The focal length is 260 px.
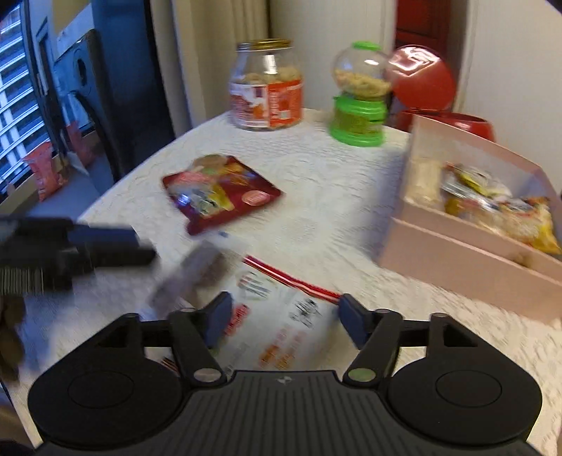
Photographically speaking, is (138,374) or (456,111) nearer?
(138,374)

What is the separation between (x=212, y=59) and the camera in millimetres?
487

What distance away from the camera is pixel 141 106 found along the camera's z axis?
58.1 cm

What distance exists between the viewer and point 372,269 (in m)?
0.200

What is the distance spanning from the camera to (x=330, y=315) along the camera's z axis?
0.578 feet

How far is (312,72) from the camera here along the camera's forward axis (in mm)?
565

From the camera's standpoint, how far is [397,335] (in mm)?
75

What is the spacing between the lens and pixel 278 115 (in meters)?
0.369

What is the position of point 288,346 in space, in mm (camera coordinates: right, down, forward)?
(3, 73, 162)

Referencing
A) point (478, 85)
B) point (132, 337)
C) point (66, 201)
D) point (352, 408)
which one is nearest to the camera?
point (352, 408)

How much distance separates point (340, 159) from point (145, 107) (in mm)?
573

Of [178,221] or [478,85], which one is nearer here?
[178,221]

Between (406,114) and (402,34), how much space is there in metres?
0.513

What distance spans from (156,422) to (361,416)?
4.1 centimetres

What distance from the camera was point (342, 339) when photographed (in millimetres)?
165

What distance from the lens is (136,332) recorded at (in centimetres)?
7.0

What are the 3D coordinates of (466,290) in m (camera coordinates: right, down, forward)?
(0.149, 0.045, 0.174)

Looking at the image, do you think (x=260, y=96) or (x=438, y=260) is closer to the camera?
(x=438, y=260)

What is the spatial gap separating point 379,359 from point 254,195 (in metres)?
0.204

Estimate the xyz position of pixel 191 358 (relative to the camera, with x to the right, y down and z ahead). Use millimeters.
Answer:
(-25, 33, 62)

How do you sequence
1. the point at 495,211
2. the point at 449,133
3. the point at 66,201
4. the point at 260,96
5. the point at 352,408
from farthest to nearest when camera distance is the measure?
the point at 66,201 > the point at 260,96 > the point at 449,133 > the point at 495,211 > the point at 352,408

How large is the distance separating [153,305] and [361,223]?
0.634 feet

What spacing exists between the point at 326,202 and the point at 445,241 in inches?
5.06
